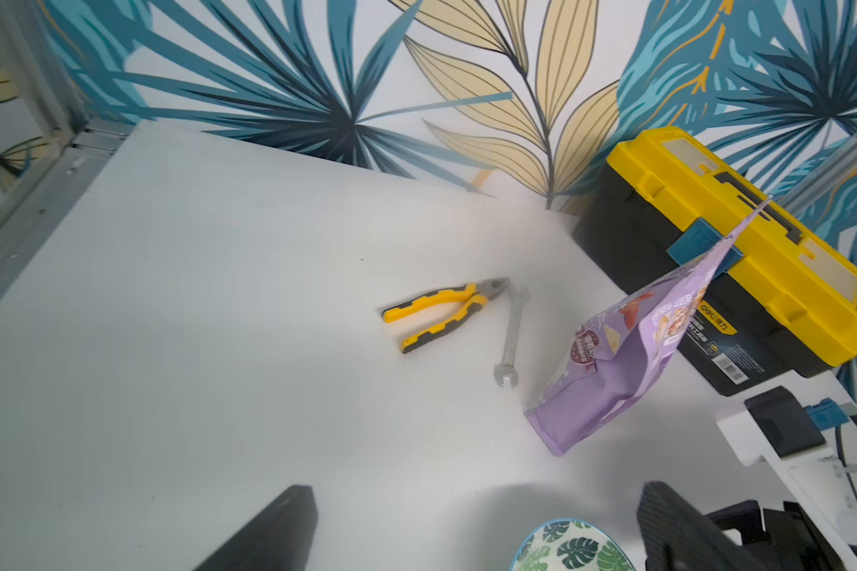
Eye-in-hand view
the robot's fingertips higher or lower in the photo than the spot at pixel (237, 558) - Higher.
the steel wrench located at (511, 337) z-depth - 415 millimetres.
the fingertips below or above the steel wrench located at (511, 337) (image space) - Below.
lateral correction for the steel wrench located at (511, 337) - Right.
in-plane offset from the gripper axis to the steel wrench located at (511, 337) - 43 millimetres to the right; 134 millimetres down.
